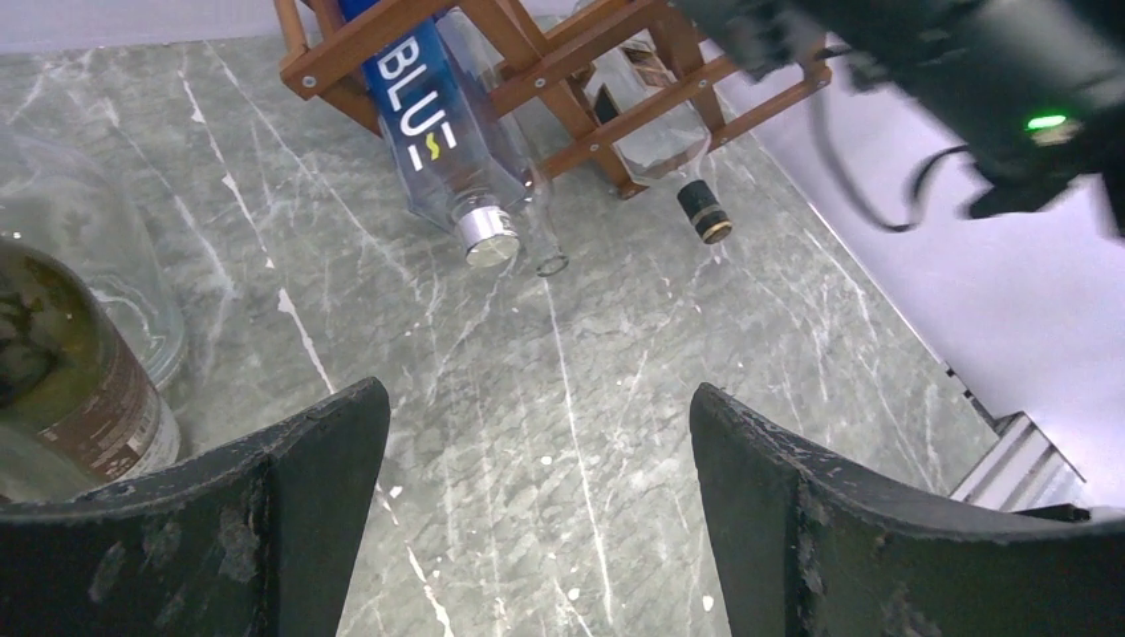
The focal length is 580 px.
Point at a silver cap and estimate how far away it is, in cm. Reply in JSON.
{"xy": [486, 231], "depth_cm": 32.6}
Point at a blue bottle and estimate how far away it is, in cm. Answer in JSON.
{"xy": [458, 162], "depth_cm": 32.6}
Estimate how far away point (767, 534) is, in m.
0.10
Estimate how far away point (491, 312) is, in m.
0.48
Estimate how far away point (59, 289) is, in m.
0.20
